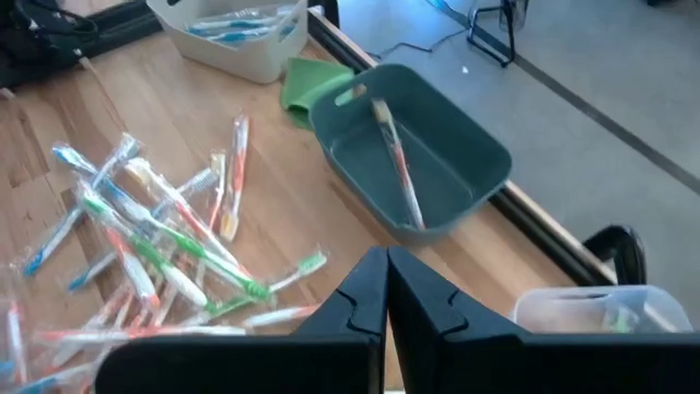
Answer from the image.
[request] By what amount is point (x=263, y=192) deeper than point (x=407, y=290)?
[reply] About 13.7 inches
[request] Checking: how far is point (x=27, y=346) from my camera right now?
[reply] About 13.1 inches
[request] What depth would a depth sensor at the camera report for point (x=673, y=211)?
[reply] About 54.2 inches
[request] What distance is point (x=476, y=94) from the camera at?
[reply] About 65.6 inches
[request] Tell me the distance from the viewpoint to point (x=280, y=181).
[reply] About 17.1 inches
